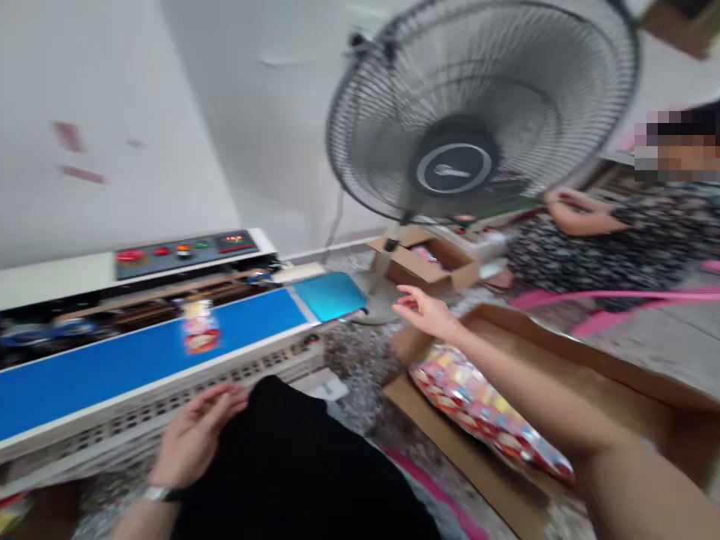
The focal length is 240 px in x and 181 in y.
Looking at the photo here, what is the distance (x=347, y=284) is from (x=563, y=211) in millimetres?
997

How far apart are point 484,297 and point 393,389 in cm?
89.4

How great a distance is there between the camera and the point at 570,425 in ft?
0.827

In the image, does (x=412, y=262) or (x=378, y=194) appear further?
(x=412, y=262)

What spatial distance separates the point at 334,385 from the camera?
744 millimetres

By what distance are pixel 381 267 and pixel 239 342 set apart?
1.926 ft

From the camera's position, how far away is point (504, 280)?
1.154m

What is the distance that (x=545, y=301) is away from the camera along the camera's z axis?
3.526 feet

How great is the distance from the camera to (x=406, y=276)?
34.28 inches

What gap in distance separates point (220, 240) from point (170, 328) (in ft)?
0.846

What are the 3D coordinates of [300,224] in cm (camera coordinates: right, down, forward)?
(-22.9, -23.4, 90.7)

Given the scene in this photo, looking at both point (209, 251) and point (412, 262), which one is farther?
point (412, 262)

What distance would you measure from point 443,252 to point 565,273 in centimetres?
47.4

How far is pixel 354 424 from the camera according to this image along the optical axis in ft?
2.397

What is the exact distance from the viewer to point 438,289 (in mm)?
917

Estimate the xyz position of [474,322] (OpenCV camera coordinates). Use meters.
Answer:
(0.339, 0.208, 0.702)

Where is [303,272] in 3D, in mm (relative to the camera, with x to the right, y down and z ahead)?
(-142, 9, 591)

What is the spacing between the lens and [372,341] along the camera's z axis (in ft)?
3.112

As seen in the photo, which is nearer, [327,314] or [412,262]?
[327,314]

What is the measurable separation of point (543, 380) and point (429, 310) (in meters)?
0.172

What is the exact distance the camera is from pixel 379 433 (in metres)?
0.728
